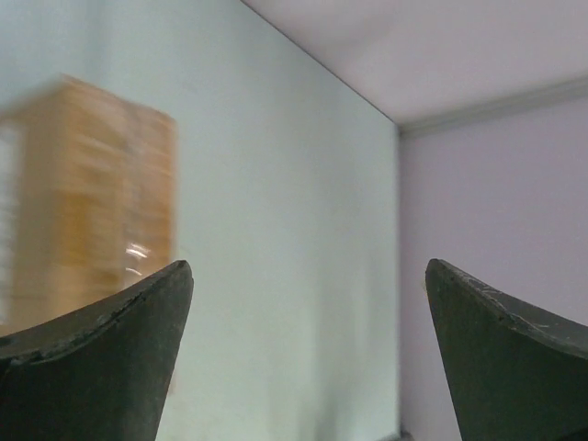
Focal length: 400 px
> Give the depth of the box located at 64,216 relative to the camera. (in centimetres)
21.6
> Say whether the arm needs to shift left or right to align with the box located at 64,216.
left
